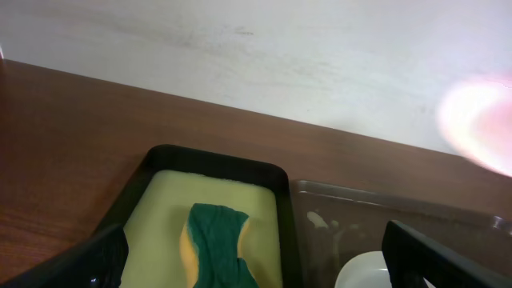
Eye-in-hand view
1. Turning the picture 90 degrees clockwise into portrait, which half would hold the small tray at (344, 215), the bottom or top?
bottom
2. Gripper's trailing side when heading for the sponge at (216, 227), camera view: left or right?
right
